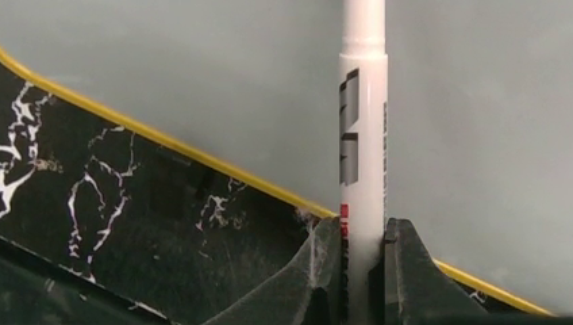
**Distance of pixel (373,75) from the lens?
Options: 0.20 m | 0.11 m**
0.11 m

**If I'm looking through this camera, how far away is pixel (347,203)?
Options: 0.06 m | 0.12 m**
0.12 m

**Pixel (477,164) is how far from pixel (419,280)?
Options: 0.04 m | 0.07 m**
0.07 m

**please estimate depth for pixel (416,211)
Options: 0.19 m | 0.27 m**
0.19 m

**Along the viewing direction, how far away is pixel (193,107)?
Options: 0.20 m | 0.11 m**
0.20 m

**What's farther from the viewpoint: pixel (419,280) or pixel (477,164)?
Options: pixel (477,164) | pixel (419,280)**
pixel (477,164)

**What's the 3D distance pixel (347,203) to pixel (193,107)?
Options: 0.02 m | 0.09 m | 0.06 m | 0.04 m**
0.09 m

